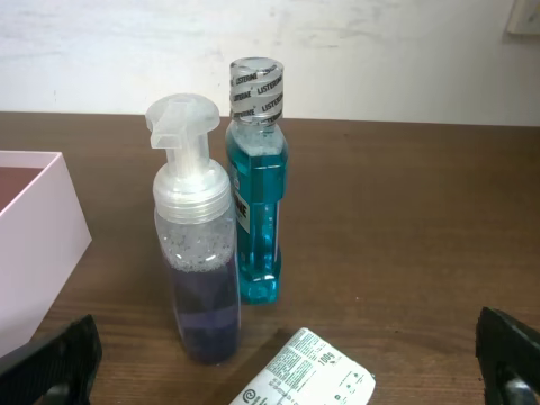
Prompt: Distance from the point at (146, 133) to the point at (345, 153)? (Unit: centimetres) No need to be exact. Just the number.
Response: 29

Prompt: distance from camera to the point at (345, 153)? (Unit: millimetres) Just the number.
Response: 503

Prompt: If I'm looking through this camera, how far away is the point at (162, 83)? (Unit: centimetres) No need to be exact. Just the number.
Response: 57

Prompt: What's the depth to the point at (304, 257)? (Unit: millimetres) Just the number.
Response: 333

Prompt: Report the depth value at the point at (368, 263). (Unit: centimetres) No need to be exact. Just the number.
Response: 33

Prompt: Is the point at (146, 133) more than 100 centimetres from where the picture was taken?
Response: no

